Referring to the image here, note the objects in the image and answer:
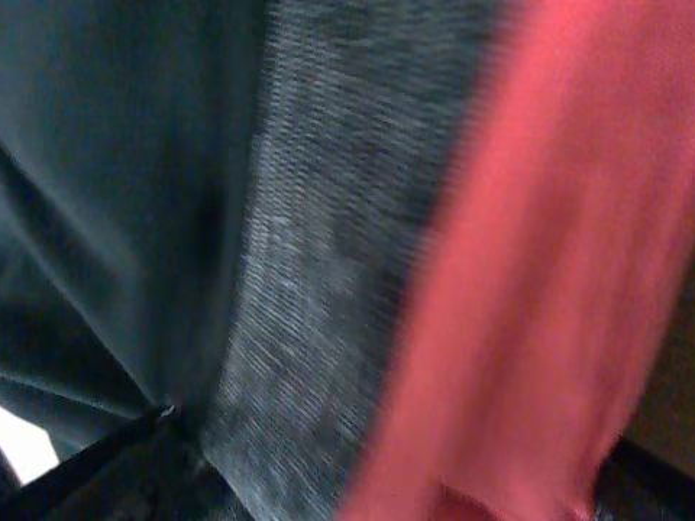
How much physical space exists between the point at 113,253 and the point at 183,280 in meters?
0.03

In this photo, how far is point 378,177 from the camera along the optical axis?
96 mm

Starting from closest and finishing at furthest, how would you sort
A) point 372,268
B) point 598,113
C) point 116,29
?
1. point 598,113
2. point 372,268
3. point 116,29

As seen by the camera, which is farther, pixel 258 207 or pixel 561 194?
pixel 258 207

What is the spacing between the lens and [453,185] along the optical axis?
0.09m

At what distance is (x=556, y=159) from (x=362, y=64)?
43 millimetres

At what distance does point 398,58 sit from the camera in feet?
0.29

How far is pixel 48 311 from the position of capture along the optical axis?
0.18 metres

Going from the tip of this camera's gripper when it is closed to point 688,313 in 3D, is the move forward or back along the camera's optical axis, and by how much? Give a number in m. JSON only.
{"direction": "back", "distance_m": 0.021}

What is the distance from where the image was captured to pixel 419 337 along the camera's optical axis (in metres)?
0.09

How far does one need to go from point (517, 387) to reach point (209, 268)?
0.280ft

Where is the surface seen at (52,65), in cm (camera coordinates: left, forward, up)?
(8.5, 13.7, 5.6)

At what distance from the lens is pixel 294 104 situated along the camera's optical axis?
4.17 inches

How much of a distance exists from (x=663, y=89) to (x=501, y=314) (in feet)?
0.14

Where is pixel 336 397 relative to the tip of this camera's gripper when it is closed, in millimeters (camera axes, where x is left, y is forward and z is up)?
(6, 14, 3)

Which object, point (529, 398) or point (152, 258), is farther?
point (152, 258)

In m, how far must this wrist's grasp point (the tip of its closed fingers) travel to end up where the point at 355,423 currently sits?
0.01

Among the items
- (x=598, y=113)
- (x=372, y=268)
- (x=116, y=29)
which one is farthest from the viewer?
(x=116, y=29)

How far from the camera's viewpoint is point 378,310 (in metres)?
0.10

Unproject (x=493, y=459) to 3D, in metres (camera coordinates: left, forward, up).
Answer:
(-0.028, 0.089, -0.038)

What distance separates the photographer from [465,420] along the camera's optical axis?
89 millimetres

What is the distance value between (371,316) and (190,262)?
60mm

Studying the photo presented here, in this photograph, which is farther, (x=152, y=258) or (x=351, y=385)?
(x=152, y=258)

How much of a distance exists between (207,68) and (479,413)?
10.1 cm

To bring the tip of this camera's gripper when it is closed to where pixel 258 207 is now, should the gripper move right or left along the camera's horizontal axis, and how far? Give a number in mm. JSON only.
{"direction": "left", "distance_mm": 25}

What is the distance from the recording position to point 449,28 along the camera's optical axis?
8.3 centimetres

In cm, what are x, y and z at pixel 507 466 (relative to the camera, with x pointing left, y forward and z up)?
(-3.0, 8.8, -3.9)
